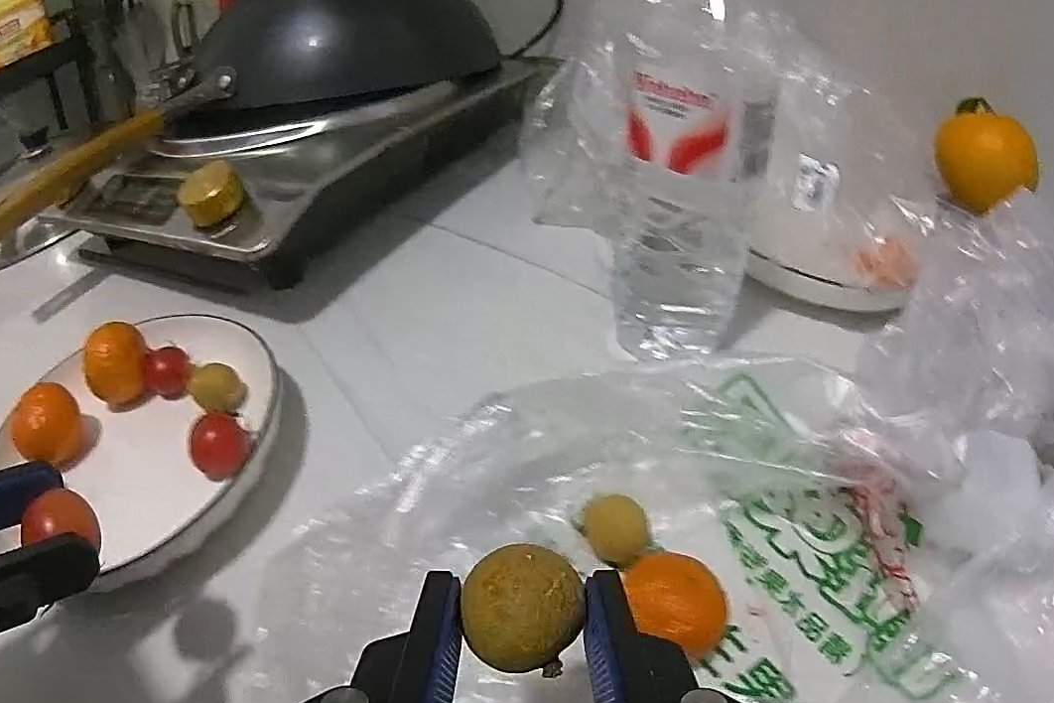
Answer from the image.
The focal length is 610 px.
**Seen from behind a backlit sign showing this photo, does the yellow-green fruit seen at column 520, row 591 appear to the right or left of the small yellow fruit seen at column 217, row 389?
(a) right
(b) left**
b

**If the photo were rotated 180 degrees, would the small yellow fruit seen at column 217, row 389 be to the right or left of the yellow-green fruit seen at column 520, row 591?
(a) left
(b) right**
b

**Would the yellow-green fruit seen at column 520, row 591 need a longer hook than the small yellow fruit seen at column 217, row 389 to pull it in to the camera?
(a) yes
(b) no**
b

**Suppose a haze effect is added that grows stronger toward the bottom of the picture; which of the yellow-green fruit seen at column 520, row 591 or the small yellow fruit seen at column 217, row 389 looks hazier?
(a) the yellow-green fruit
(b) the small yellow fruit**
a

